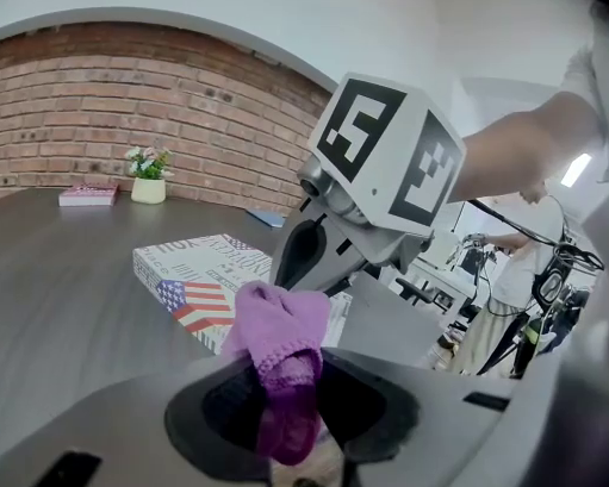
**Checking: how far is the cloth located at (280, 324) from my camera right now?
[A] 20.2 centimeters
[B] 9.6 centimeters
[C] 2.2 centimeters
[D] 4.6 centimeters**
[B] 9.6 centimeters

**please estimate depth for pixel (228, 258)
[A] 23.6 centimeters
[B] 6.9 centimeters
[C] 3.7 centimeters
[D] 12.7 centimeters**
[A] 23.6 centimeters

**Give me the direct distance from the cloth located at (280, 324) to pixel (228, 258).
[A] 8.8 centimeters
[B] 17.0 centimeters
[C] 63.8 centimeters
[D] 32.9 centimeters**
[B] 17.0 centimeters

